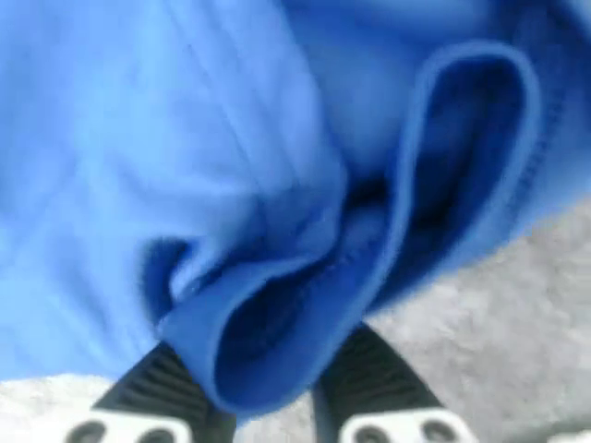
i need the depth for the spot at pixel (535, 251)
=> 11.9 cm
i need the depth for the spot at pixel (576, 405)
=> 15.6 cm
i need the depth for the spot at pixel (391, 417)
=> 7.8 cm
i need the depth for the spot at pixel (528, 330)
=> 13.6 cm
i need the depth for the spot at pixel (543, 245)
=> 11.8 cm
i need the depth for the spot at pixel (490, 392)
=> 15.5 cm
